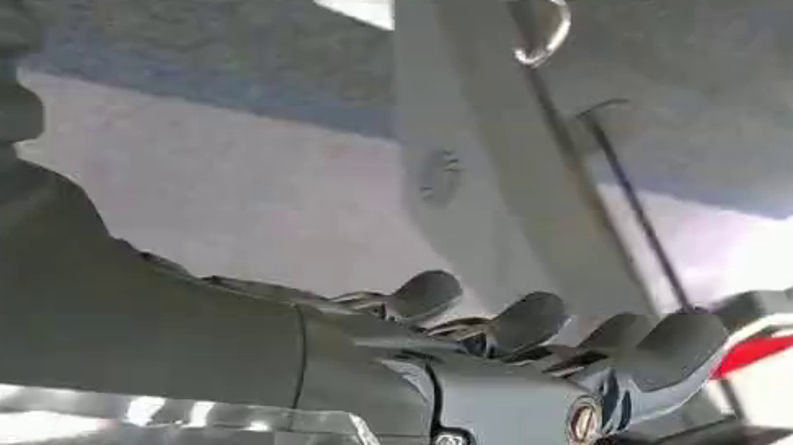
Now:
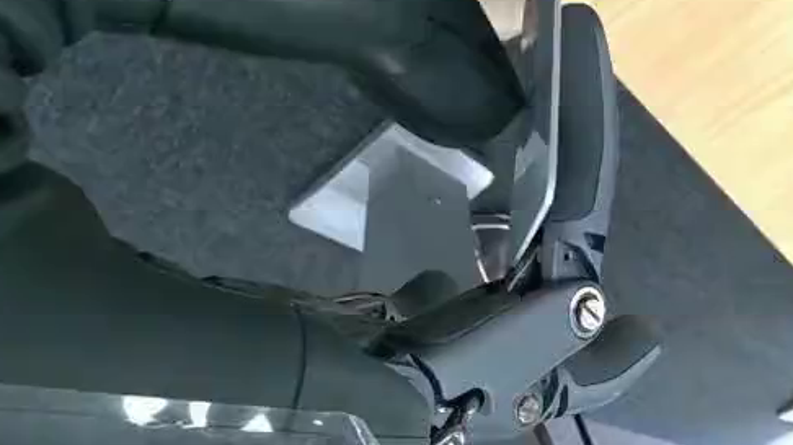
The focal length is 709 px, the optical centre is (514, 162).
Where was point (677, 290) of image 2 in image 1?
[716, 51]
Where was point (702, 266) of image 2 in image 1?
[741, 23]
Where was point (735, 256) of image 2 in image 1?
[774, 10]
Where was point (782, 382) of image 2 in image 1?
out of view
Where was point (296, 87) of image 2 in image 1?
out of view
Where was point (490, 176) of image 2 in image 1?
out of view
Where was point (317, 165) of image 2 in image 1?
out of view
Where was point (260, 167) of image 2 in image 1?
out of view
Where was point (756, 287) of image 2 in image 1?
out of view
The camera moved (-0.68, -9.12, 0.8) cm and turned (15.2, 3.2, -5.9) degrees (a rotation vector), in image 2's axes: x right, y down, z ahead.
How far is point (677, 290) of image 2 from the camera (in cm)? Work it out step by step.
Match in image 1: (716, 51)
Lens distortion: small
Without the rotation = (716, 51) rotated by (-15.2, -3.2, 5.9) degrees = (674, 259)
Disparity in y = 259 - 290 = -31 px
Pixels from centre = 259 - 162 = 97 px
Depth = (focal length * move down - pixels from centre * move ahead) / disparity = (709 * (-9.12) - 97 * 0.8) / (-31) = (-6466.08 - 77.6) / (-31) = -6543.68 / (-31) = 211.1 cm
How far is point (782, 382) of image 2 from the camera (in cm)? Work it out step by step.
Match in image 1: out of view, so can't triangulate
Depth ~ 291.6 cm
